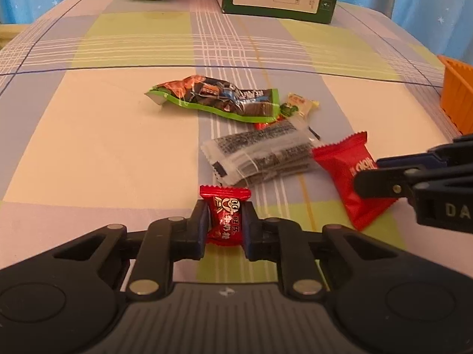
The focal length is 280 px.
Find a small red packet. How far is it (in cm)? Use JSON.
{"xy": [224, 200], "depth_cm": 14.8}
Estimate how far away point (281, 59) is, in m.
0.325
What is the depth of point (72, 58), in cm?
28.6
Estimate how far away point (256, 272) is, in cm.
14.6
